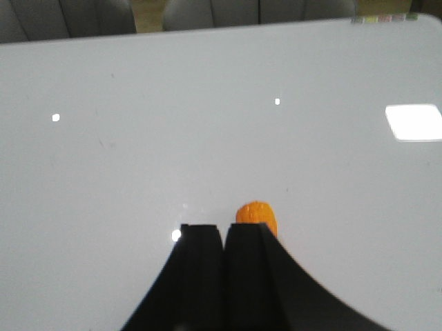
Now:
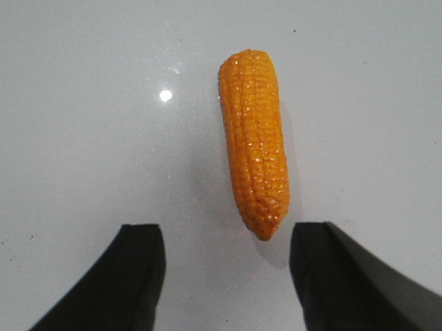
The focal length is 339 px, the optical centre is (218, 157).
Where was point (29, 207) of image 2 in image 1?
[93, 309]
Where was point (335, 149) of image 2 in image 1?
[318, 272]
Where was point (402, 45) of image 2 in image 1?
[360, 202]
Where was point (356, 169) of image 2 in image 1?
[334, 287]
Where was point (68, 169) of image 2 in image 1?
[125, 280]
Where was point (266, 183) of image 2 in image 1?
hidden
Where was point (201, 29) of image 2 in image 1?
[224, 186]
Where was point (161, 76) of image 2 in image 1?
[196, 216]
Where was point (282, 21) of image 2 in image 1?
[279, 183]
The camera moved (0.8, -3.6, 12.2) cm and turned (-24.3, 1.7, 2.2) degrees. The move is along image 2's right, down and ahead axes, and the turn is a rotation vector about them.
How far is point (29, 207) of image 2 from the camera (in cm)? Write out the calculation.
Match in image 1: (93, 309)
Lens distortion: small
With the camera's turn undone = (93, 309) rotated by (24.3, -1.7, -2.2) degrees = (96, 161)
Disparity in x = 96 - 29 = 67 px
Pixels from centre = 96 - 218 = -122 px
Depth = (focal length * move right - pixels from centre * move ahead) / disparity = (339 * 0.8 - (-122) * 12.2) / 67 = (271.2 - (-1488.4)) / 67 = 1759.6 / 67 = 26.3 cm
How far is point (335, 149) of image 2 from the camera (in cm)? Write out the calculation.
Match in image 1: (318, 272)
Lens distortion: small
With the camera's turn undone = (318, 272) rotated by (24.3, -1.7, -2.2) degrees = (304, 120)
Disparity in x = 304 - 335 = -31 px
Pixels from centre = 304 - 218 = 86 px
Depth = (focal length * move right - pixels from centre * move ahead) / disparity = (339 * 0.8 - 86 * 12.2) / (-31) = (271.2 - 1049.2) / (-31) = -778 / (-31) = 25.1 cm
